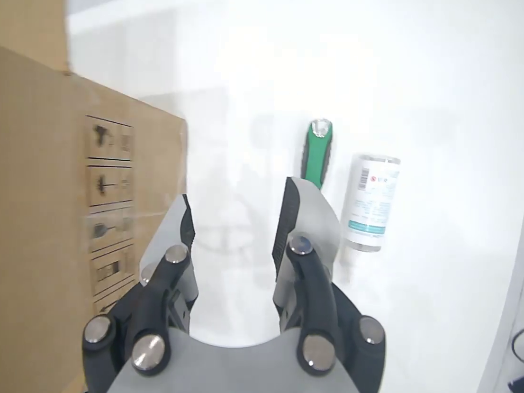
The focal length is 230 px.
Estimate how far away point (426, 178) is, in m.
0.231
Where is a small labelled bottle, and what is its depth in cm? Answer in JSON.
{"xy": [373, 202], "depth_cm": 22.0}
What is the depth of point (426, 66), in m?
0.219
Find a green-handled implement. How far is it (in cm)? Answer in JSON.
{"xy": [318, 159], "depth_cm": 23.8}
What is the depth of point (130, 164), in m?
0.216
